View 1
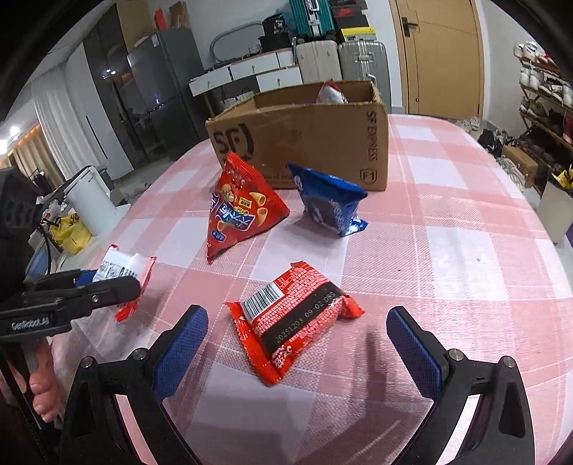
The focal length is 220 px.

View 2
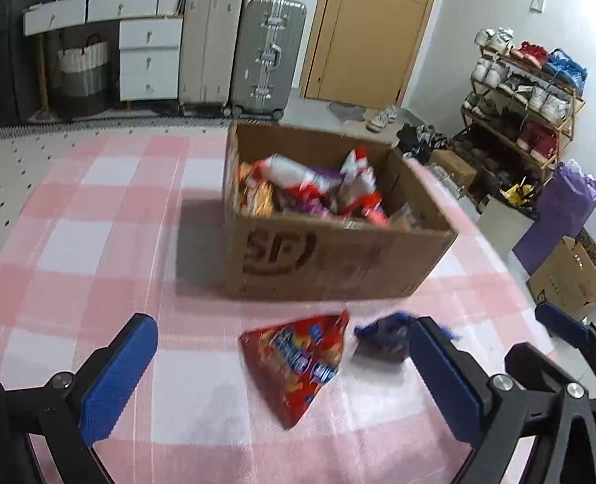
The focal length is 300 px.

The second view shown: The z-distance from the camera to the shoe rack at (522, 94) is 1317 millimetres.
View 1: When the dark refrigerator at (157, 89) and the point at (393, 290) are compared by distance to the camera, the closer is the point at (393, 290).
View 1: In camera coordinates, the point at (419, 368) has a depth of 69 millimetres.
